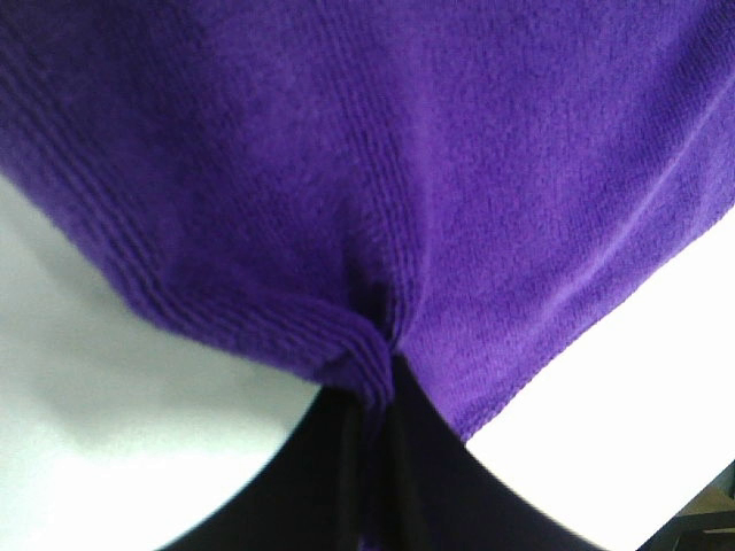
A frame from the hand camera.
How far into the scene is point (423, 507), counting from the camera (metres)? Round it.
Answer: 0.07 metres.
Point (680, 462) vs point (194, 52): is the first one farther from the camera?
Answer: Yes.
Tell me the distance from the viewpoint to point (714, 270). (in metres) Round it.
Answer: 0.18 metres.
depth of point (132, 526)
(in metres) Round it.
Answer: 0.11 metres.
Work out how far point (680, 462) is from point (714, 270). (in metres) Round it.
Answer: 0.09 metres.
